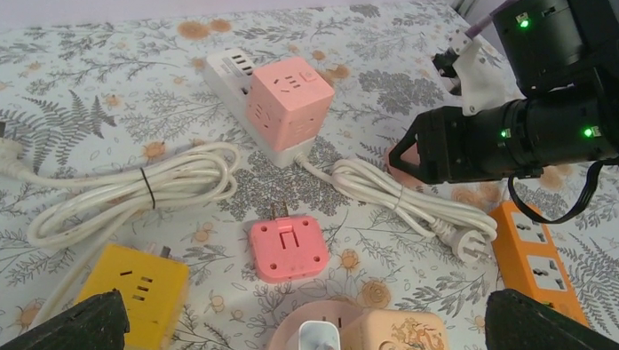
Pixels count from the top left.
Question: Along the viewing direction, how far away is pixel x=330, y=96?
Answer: 36.2 centimeters

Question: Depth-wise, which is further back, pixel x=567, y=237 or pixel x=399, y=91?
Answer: Pixel x=399, y=91

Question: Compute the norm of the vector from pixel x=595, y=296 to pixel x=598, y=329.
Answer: 3.8 centimeters

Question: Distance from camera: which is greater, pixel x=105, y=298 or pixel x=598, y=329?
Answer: Pixel x=598, y=329

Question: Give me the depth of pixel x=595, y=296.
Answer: 41.7 centimeters

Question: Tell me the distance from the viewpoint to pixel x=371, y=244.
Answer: 38.3 centimeters

